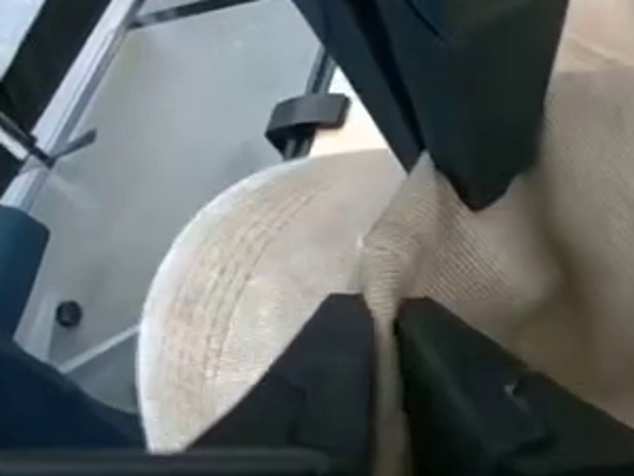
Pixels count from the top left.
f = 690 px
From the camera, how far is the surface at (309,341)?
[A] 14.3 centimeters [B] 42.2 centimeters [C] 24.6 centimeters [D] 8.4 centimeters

D

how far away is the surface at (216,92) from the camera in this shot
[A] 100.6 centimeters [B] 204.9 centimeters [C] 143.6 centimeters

B

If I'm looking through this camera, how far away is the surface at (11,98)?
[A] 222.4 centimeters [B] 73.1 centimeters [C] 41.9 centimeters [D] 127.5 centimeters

A

